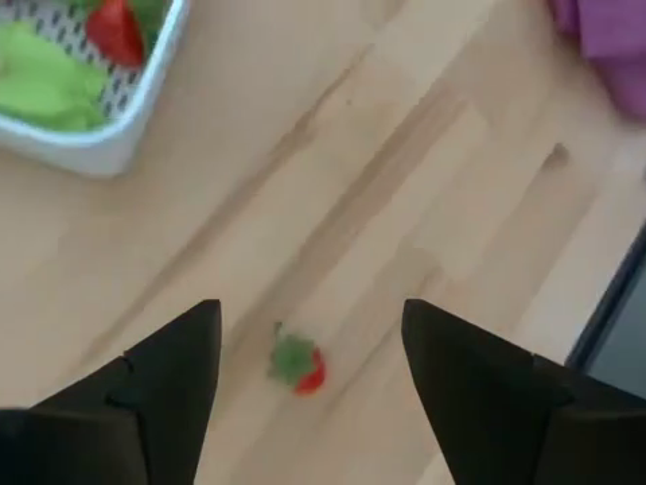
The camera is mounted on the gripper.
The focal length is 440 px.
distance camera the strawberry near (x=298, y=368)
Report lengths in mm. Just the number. 229
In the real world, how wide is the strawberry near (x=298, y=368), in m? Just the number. 0.031
